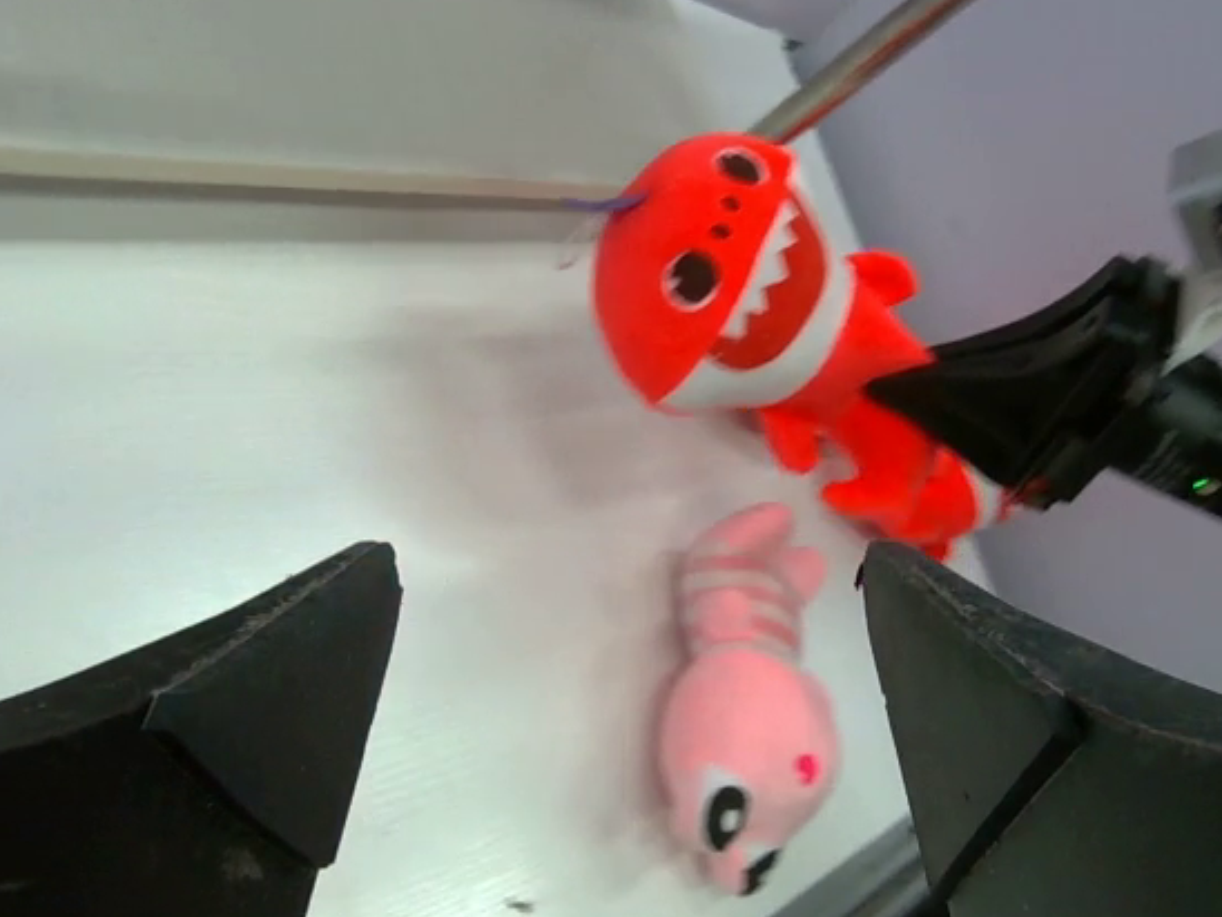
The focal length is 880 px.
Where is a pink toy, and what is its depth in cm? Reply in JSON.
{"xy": [750, 750], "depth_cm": 41.0}
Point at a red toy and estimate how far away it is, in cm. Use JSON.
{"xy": [725, 304], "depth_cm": 36.2}
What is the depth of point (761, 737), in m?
0.413
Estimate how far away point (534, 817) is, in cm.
41.2
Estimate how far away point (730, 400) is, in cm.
39.5
